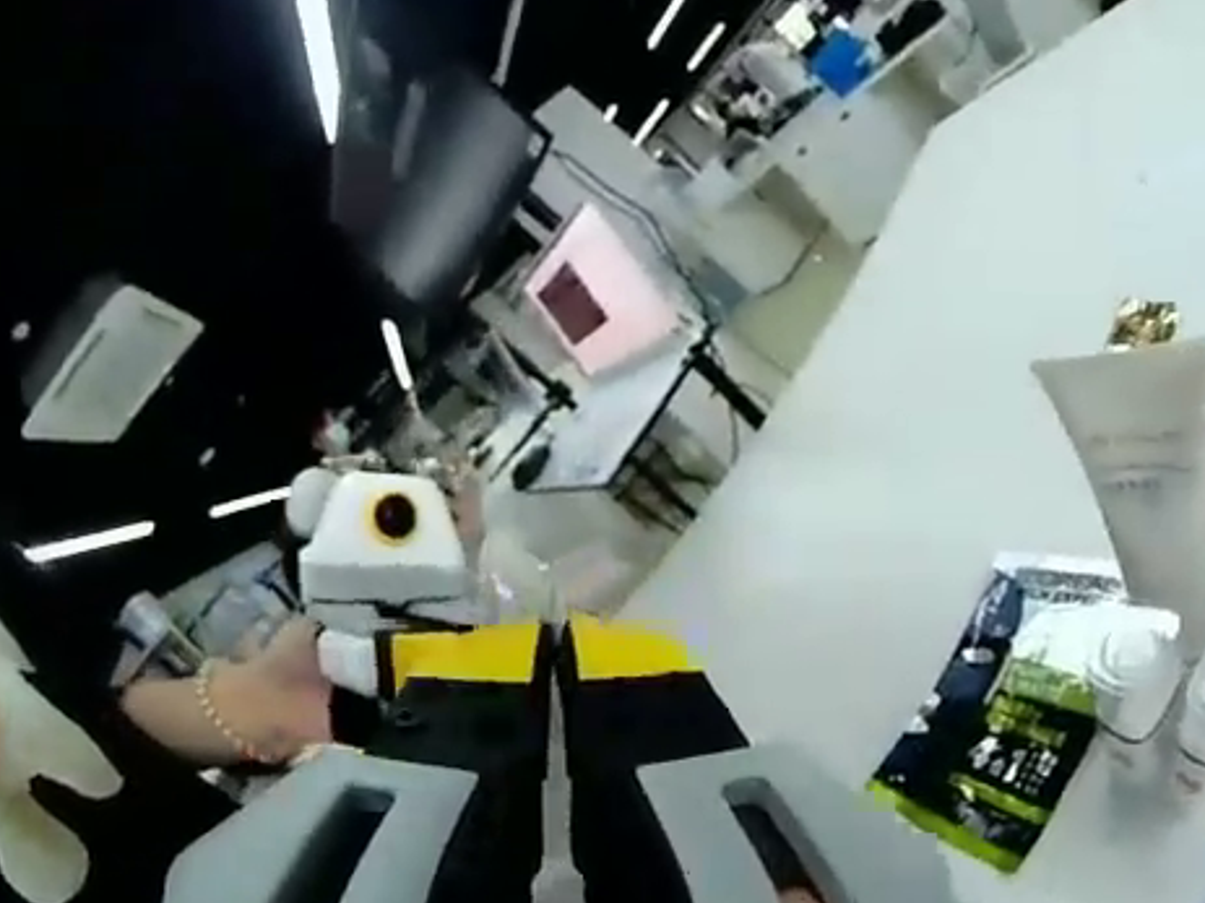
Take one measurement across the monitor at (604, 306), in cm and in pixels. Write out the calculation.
Physical size ≈ 22.6 cm
Opposite edges: (553, 242), (641, 354)
Size in the image = √((641 − 553)² + (354 − 242)²) = 142 px
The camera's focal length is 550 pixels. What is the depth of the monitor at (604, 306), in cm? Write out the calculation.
Distance = focal length × physical size / size in the image = 550 × 22.6 / 142 = 87.5 cm
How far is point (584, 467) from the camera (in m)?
0.74
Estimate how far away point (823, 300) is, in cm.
283.0
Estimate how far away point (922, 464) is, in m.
0.37
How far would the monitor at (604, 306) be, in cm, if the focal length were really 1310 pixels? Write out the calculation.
Distance = focal length × physical size / size in the image = 1310 × 22.6 / 142 = 208.5 cm
